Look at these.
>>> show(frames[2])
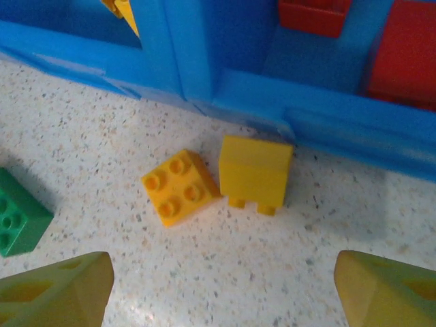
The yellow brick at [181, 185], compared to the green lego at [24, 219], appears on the right side in the image.
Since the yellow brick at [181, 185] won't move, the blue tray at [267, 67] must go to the left in the image to meet it.
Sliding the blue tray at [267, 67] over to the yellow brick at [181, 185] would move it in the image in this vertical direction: down.
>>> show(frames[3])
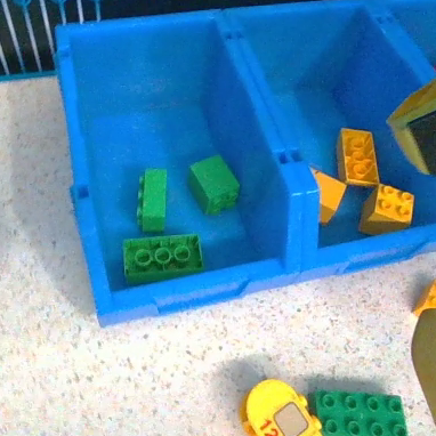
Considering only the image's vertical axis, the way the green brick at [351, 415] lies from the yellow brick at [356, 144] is down.
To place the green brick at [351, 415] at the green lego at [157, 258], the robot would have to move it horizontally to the left in the image.
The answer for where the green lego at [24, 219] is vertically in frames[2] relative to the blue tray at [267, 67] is down.
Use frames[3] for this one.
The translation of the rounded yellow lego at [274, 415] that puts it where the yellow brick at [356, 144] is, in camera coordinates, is 11.2 cm to the right, 19.2 cm up and 14.9 cm forward.
